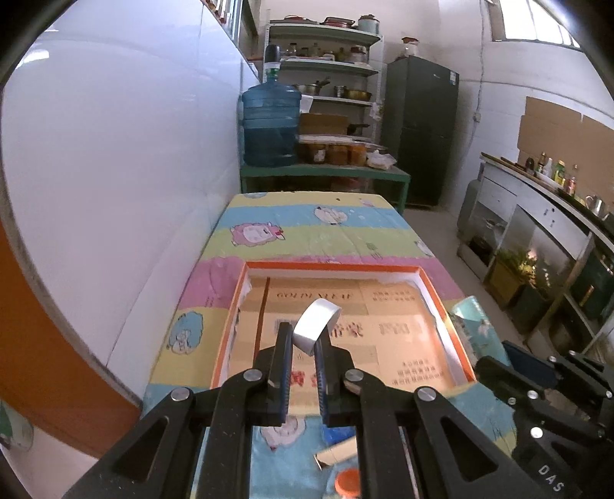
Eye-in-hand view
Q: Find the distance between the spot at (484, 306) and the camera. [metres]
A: About 1.036 m.
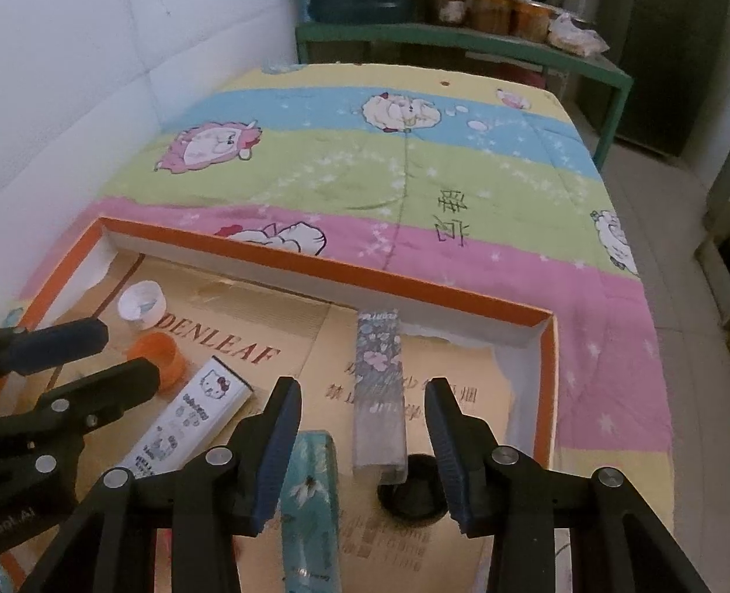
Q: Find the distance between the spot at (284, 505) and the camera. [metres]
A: About 0.123 m.
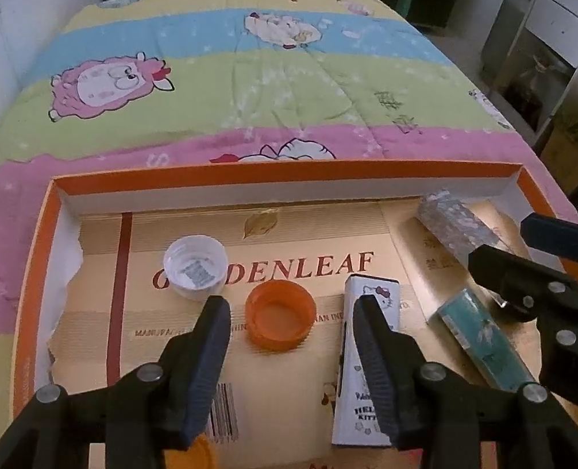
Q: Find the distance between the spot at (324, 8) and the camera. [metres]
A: About 0.414 m.
